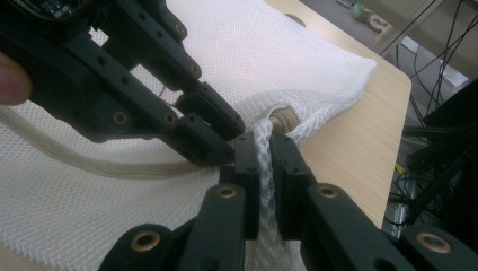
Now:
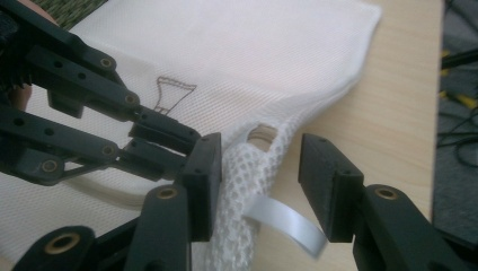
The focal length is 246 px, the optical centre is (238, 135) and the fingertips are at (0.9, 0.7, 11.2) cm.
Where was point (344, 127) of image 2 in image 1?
[326, 152]
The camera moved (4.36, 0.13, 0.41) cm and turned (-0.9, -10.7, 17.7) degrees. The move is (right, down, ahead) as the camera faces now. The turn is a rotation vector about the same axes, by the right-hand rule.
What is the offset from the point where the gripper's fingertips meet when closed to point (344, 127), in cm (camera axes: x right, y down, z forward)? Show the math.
In image 1: (326, 152)
Lens distortion: small
With the camera's turn undone = (326, 152) rotated by (0.9, 10.7, -17.7) degrees = (382, 112)
Shift in x = 382 - 344 = 38 px
Pixels from centre = 382 - 238 = 144 px
Depth = (focal length * move right - pixels from centre * move ahead) / shift = (246 * 4.36 - 144 * 0.41) / 38 = (1072.56 - 59.04) / 38 = 1013.52 / 38 = 26.7 cm
Right of the camera = (x - centre x) * depth / focal length = (344 - 238) * 26.7 / 246 = 11.5 cm
Down from the camera = (y - centre y) * depth / focal length = (127 - 135) * 26.7 / 246 = -0.9 cm
Offset = (right, down, depth) - fingertips = (11.5, -0.9, 26.7) - (0.9, 0.7, 11.2) = (10.6, -1.6, 15.5) cm
If I closed now, would that point be between the fingertips? no
